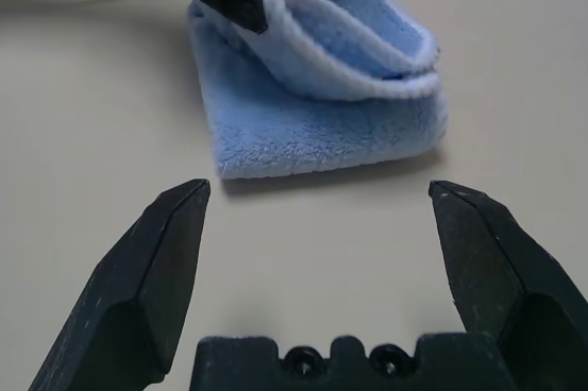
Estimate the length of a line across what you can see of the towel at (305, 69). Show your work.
Actual size ≈ 13.6 cm
Endpoints: (201, 90), (436, 44)
Size in the image = √((436 − 201)² + (90 − 44)²) = 239 px
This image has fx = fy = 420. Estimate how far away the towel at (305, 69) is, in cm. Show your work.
Distance = focal length × actual size ÷ size in the image = 420 × 13.6 ÷ 239 = 23.9 cm
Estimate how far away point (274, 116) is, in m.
0.23
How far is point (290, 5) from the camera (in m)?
0.21
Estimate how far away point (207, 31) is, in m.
0.27
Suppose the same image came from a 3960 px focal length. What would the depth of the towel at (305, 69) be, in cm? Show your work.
Distance = focal length × actual size ÷ size in the image = 3960 × 13.6 ÷ 239 = 225.3 cm
